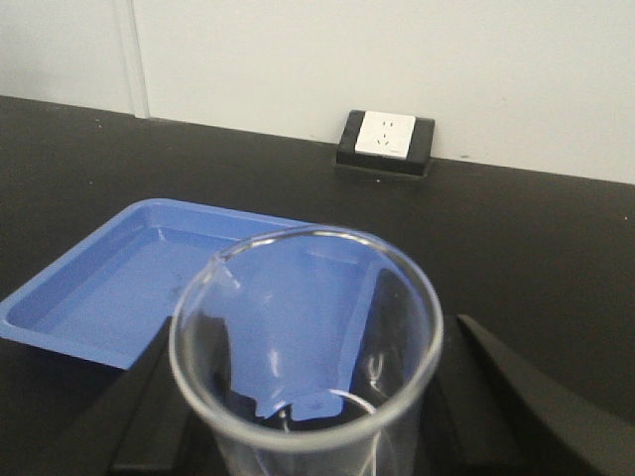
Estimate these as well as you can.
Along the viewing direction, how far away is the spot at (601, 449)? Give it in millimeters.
Around 64 mm.

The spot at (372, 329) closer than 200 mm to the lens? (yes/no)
Yes.

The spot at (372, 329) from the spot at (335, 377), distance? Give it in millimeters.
Around 21 mm.

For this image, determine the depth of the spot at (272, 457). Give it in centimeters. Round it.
Around 8 cm.

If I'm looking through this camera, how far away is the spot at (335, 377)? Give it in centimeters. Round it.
Around 13 cm.

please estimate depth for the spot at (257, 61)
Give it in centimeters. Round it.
Around 88 cm.

